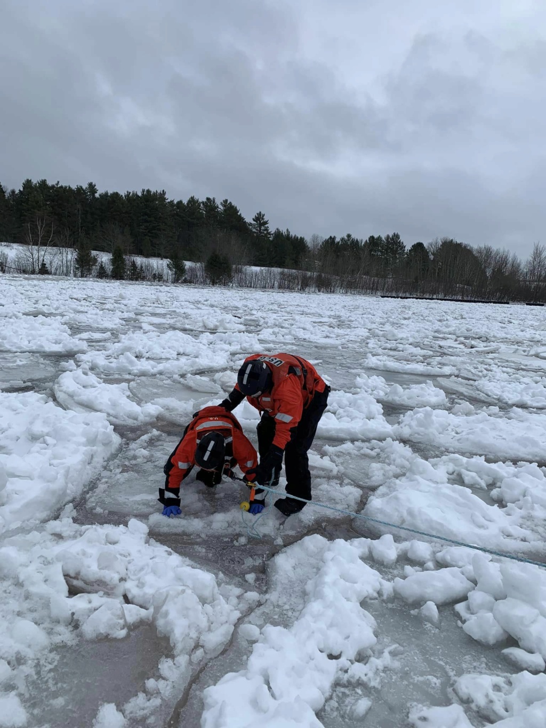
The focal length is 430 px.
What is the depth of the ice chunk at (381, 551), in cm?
225.6
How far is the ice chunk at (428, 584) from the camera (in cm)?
200.2
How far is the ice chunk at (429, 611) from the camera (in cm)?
189.4
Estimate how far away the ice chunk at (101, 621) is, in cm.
168.9
